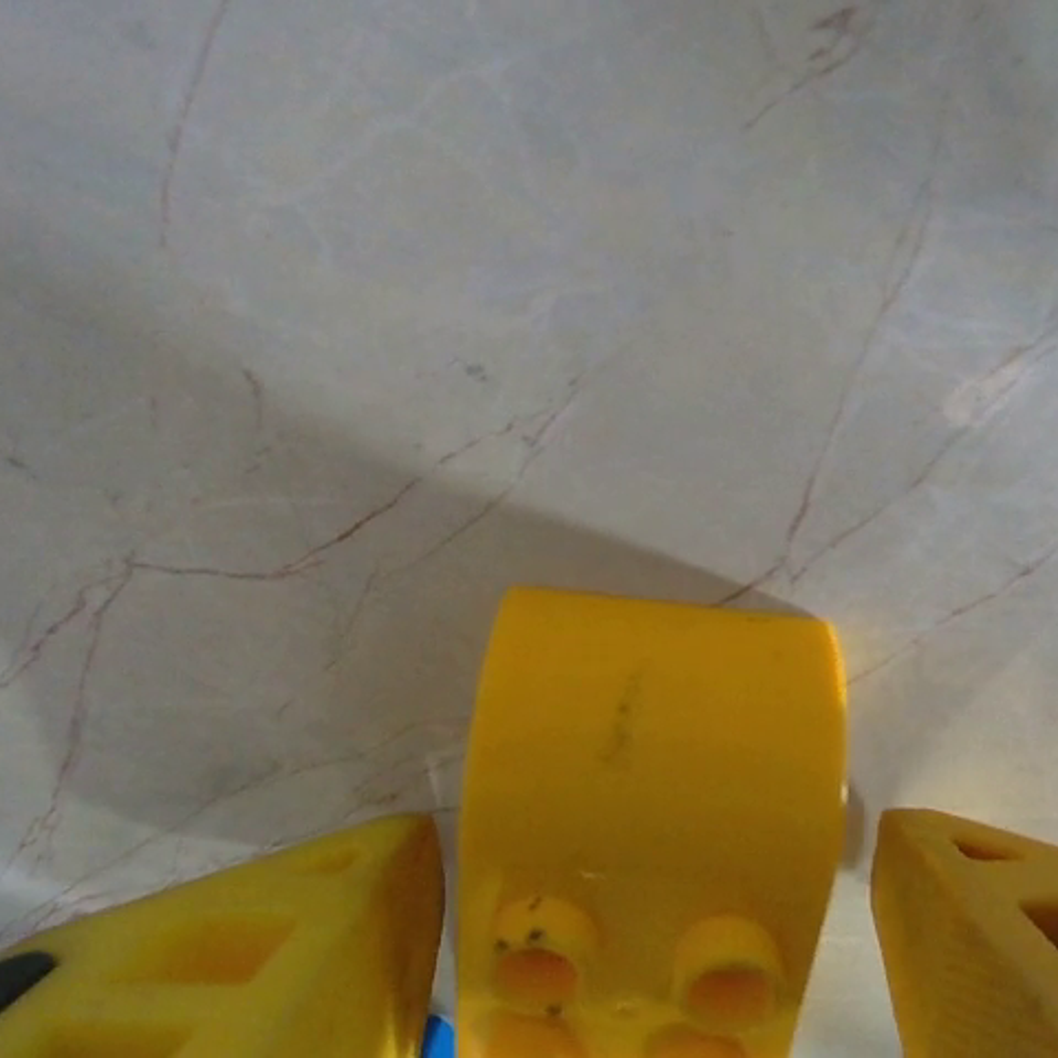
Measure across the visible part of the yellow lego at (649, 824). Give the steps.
Actual span ≈ 3.1 cm
Opposite edges: (462, 822), (841, 827)
Span in pixels = √((841 - 462)² + (827 - 822)²) = 379 px
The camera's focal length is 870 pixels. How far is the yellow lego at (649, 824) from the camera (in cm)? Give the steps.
Distance from the camera = focal length · actual span / span in pixels = 870 · 3.1 / 379 = 7.1 cm
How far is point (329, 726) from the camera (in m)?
0.09
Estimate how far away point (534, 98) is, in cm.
6.6
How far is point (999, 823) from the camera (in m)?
0.09
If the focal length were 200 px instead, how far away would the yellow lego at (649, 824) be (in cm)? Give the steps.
Distance from the camera = focal length · actual span / span in pixels = 200 · 3.1 / 379 = 1.6 cm
